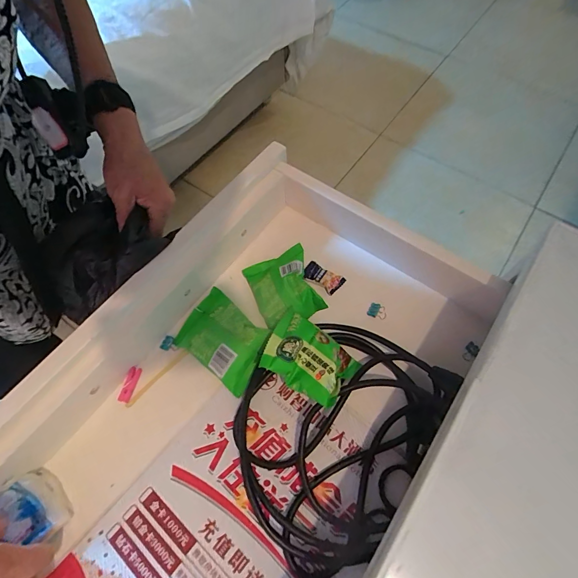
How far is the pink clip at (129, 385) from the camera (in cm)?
36.8
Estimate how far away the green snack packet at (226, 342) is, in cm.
37.6
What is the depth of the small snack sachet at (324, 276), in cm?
41.3
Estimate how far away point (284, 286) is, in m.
0.378
